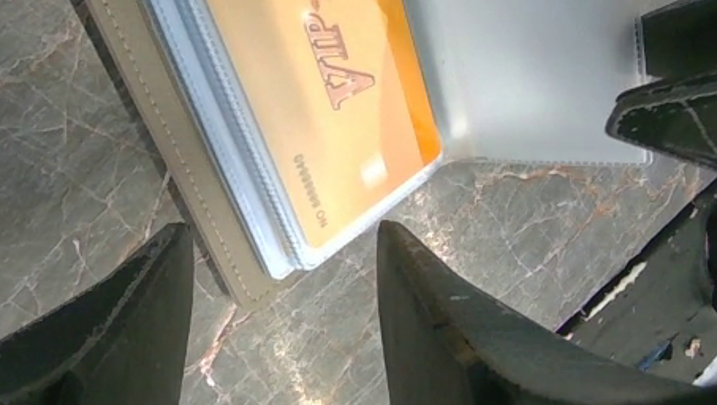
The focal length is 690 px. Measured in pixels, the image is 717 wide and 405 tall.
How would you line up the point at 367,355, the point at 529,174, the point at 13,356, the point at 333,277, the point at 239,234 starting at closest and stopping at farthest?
the point at 13,356, the point at 239,234, the point at 333,277, the point at 367,355, the point at 529,174

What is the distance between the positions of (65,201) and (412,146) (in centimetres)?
10.1

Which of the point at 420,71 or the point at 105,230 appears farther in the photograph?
the point at 420,71

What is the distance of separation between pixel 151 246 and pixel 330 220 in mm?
78

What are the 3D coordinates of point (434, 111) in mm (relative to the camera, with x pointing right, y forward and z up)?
(22, 210, 28)

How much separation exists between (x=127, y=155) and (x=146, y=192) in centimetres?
1.2

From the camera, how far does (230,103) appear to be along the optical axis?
0.166 meters

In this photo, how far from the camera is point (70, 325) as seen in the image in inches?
3.47

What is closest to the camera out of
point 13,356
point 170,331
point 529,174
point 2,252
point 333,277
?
point 13,356

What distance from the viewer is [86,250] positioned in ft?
0.550

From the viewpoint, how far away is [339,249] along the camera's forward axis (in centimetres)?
20.3

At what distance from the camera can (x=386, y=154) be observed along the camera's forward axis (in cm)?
20.2

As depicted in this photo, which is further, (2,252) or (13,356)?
(2,252)

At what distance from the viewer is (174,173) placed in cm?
16.8

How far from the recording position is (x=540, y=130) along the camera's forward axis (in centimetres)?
20.5

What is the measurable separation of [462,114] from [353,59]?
0.046 m

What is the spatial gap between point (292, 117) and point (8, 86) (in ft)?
0.226

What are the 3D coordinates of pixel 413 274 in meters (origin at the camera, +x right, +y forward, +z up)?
(0.008, 0.112, -0.011)

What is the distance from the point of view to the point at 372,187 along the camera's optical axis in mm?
203

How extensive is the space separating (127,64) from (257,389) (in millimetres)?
115

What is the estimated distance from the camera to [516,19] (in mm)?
185

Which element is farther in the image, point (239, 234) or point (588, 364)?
point (239, 234)

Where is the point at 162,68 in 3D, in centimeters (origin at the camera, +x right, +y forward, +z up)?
(-4.6, 15.6, 3.2)
